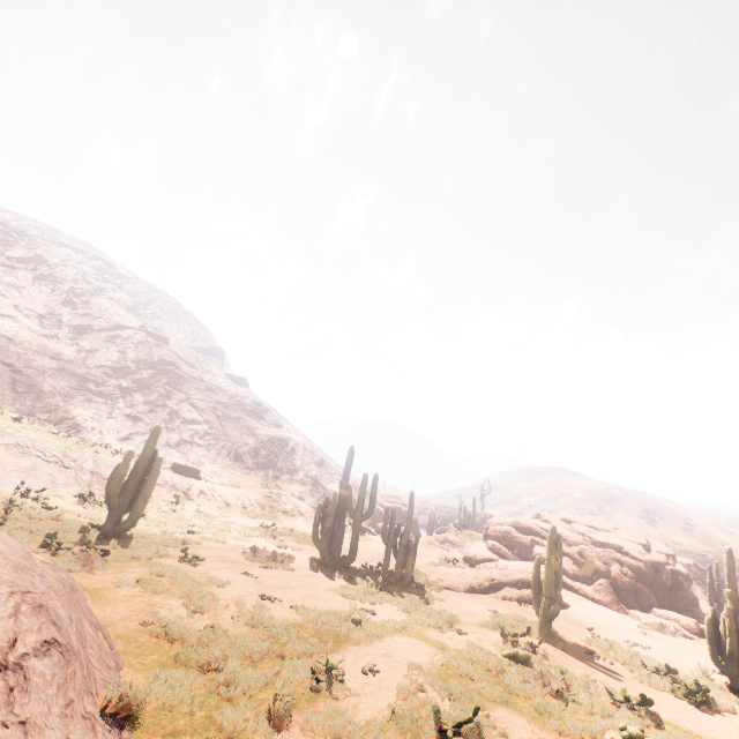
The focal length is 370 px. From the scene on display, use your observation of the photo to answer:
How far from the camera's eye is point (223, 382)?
2388 inches

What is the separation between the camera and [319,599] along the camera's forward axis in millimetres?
11430

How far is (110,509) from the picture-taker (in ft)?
43.9

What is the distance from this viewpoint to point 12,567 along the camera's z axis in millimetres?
4434

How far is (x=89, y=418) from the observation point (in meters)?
36.9

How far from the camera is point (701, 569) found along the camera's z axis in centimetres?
3341

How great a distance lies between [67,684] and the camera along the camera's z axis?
3992mm

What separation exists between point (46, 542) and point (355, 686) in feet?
30.3

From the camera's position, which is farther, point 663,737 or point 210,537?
point 210,537

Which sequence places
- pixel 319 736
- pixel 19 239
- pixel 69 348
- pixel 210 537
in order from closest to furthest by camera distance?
pixel 319 736 → pixel 210 537 → pixel 69 348 → pixel 19 239

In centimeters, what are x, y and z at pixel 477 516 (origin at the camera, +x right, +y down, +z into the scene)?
(1782, 2430, 6100)

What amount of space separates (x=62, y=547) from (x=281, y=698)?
807 centimetres

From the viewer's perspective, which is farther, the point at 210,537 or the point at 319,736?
the point at 210,537

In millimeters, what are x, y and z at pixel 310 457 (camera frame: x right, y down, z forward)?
(-8510, 12640, 52875)

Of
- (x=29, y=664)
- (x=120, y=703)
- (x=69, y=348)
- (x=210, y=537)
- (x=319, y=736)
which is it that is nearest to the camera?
(x=29, y=664)

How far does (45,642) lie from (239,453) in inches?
1730

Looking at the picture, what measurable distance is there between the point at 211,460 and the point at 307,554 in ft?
89.2

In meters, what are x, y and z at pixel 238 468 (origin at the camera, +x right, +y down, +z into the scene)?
(-15.46, 11.65, 43.59)

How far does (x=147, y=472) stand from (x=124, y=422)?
98.6 ft

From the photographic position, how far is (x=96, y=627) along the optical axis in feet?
19.8

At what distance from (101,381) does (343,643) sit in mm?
47184

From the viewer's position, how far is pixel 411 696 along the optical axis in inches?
263

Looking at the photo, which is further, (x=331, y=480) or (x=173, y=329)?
(x=173, y=329)
